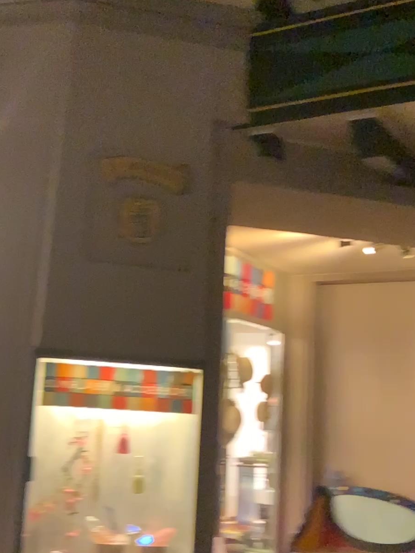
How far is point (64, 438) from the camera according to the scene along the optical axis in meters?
3.07

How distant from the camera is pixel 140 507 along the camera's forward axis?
3148 mm

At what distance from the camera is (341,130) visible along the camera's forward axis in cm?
345

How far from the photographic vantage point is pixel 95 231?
3.17 m

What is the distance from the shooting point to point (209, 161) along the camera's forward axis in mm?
3457

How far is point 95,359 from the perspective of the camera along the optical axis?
3.04 m

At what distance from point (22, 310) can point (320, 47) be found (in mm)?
1751

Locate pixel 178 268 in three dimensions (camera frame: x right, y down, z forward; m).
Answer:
(-0.13, -0.03, 3.25)

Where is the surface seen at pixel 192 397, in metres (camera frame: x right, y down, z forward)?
(-0.06, 0.51, 3.15)

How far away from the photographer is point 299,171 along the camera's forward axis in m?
3.63

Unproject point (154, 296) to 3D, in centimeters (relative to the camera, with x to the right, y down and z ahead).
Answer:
(-23, 9, 319)

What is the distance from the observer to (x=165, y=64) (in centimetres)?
342

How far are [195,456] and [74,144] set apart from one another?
4.75ft

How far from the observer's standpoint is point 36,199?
319 centimetres
